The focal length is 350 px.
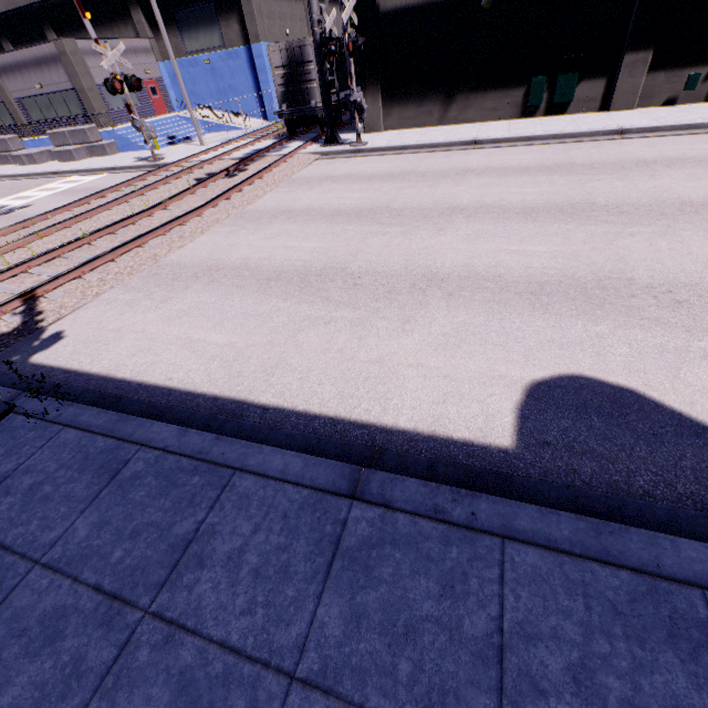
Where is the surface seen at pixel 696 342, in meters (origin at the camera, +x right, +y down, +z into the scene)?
(4.38, -0.15, 4.53)

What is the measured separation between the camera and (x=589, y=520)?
279 centimetres

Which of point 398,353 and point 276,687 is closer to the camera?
point 276,687

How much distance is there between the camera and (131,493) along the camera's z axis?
3.51 meters

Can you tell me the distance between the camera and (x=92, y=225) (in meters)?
11.8

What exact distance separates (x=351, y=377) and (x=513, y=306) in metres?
2.89

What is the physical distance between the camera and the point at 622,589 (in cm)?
245

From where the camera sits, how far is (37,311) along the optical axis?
7.20 metres

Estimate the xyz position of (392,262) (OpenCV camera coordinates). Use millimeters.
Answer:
(788, -1884, 7309)

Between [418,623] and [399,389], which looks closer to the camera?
[418,623]

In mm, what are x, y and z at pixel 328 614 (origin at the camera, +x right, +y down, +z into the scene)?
(-186, 1869, 2539)

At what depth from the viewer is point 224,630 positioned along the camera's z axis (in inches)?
100

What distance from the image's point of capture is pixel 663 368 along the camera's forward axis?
4254 millimetres

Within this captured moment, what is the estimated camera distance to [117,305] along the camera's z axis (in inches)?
288

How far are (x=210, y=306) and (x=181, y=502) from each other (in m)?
4.29

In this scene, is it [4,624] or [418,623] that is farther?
[4,624]

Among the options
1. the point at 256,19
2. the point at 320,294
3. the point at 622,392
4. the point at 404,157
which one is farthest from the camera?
the point at 256,19

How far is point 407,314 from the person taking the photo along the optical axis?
228 inches

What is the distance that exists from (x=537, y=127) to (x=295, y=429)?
16738mm

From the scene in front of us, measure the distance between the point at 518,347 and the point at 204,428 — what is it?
423 centimetres

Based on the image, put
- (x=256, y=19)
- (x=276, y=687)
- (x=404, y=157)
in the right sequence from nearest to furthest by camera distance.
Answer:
(x=276, y=687), (x=404, y=157), (x=256, y=19)

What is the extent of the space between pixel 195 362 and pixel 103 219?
10.3 meters

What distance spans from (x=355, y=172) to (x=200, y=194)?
5.95 metres
